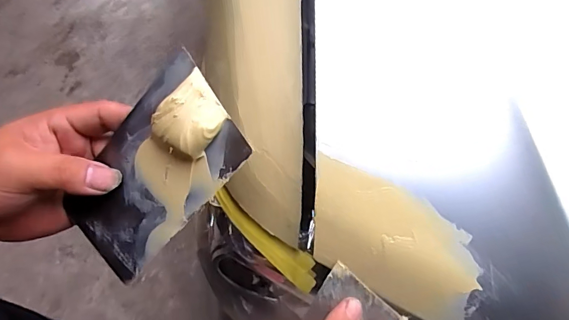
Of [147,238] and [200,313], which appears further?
[200,313]

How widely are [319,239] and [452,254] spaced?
0.082m

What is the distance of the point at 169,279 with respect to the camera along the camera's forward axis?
131.0 centimetres

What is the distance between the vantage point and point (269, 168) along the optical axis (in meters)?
0.295

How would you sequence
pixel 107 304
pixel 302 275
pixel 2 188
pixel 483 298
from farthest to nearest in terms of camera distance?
pixel 107 304 → pixel 302 275 → pixel 483 298 → pixel 2 188

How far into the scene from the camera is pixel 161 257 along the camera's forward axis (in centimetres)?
127.8

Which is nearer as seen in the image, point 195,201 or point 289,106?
point 195,201

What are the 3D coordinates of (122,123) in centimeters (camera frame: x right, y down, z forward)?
(-10.3, -2.3, 25.1)

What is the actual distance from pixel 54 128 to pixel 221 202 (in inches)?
5.20

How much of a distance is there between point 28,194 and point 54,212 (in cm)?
3.6

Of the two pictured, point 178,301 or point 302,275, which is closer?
point 302,275

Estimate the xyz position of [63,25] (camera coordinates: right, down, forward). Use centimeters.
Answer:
(-109.4, -66.4, 194.0)

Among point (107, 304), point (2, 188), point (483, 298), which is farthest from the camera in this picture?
point (107, 304)

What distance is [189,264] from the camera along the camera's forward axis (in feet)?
4.309

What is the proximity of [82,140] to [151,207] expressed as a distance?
0.218ft

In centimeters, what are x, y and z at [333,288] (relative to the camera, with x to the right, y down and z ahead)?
(3.2, 8.4, 26.6)

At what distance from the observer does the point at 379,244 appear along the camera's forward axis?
0.258m

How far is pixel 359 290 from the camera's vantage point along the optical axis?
0.886 ft

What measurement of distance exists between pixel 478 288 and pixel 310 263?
0.118 metres

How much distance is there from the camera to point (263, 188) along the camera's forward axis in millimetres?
299

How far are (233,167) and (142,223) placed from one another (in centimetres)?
7.2

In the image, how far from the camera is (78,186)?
0.237 metres

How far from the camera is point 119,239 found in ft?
0.850
